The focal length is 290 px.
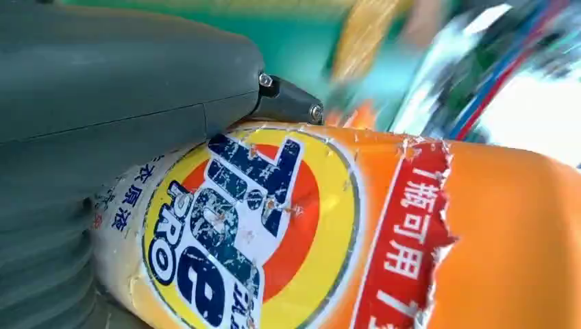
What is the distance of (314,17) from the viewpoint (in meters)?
0.356

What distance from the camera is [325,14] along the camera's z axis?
0.369 meters

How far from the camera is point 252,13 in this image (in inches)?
11.41
